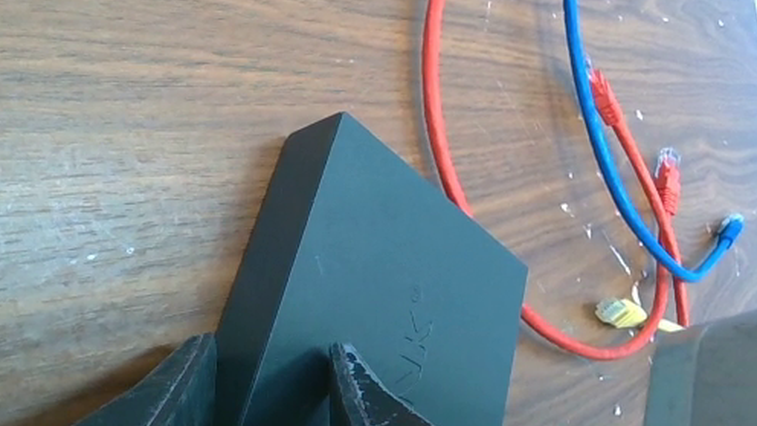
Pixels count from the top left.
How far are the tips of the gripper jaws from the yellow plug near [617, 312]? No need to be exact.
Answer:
Roughly 0.21 m.
